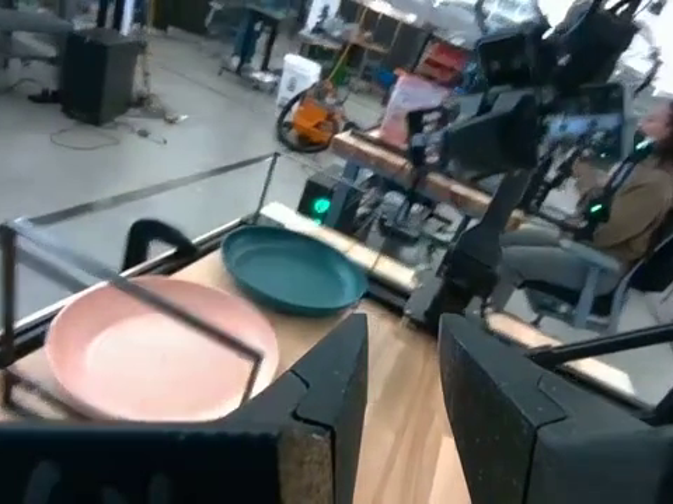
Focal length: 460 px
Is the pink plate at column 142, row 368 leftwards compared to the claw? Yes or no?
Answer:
yes
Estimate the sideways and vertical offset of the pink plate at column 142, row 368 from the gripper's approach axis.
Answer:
21.6 cm left, then 18.2 cm down
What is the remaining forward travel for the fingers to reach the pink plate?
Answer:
~25.4 cm
